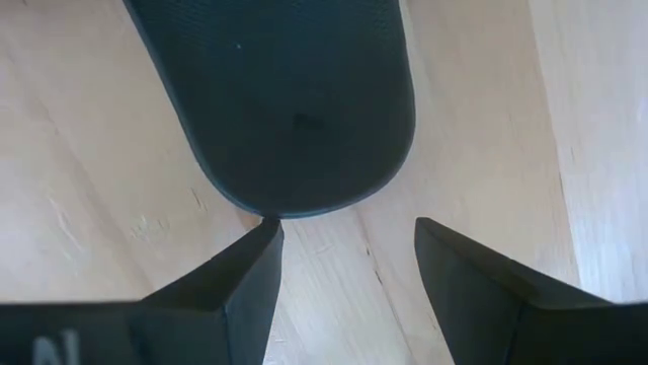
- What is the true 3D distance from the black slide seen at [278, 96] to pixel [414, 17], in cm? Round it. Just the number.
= 6
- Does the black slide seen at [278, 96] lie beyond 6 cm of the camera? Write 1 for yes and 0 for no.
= 1
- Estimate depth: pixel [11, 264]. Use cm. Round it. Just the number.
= 13
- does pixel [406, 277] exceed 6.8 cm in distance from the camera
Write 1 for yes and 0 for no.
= 1
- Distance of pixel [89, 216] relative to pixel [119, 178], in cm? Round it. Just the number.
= 2
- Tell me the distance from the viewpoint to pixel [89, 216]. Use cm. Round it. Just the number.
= 13
